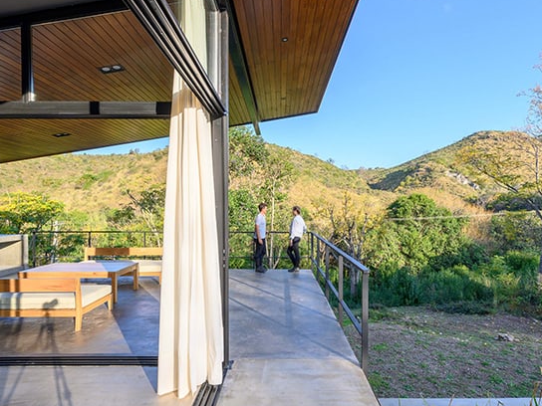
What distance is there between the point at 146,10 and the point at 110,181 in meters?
19.5

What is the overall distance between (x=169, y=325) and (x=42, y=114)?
5.32 ft

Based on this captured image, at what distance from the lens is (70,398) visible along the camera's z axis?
2.29 meters

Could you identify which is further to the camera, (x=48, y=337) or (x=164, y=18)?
(x=48, y=337)

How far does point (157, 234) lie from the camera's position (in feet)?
34.1

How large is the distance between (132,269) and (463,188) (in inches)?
704

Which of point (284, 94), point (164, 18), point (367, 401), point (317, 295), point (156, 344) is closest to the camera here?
point (164, 18)

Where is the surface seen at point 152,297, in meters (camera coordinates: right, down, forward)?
(-1.63, 1.31, 5.06)

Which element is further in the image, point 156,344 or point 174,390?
point 156,344

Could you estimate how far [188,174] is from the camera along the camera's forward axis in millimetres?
2294

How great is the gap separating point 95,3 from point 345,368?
346 cm

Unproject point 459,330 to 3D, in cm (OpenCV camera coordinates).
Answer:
(382, 259, 717)

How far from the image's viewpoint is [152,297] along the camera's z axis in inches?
199

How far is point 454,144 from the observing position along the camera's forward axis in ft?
82.6

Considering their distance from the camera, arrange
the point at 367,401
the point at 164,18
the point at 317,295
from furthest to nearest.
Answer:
the point at 317,295
the point at 367,401
the point at 164,18

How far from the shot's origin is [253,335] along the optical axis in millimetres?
3401

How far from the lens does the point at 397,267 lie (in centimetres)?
1126

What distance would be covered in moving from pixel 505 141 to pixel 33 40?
43.1ft

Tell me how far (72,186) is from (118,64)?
18.0 m

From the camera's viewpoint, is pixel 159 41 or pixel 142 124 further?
pixel 142 124

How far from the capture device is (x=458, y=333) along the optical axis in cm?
683

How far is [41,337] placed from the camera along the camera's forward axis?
347cm

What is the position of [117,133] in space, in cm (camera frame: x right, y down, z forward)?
(-272, -122, 655)
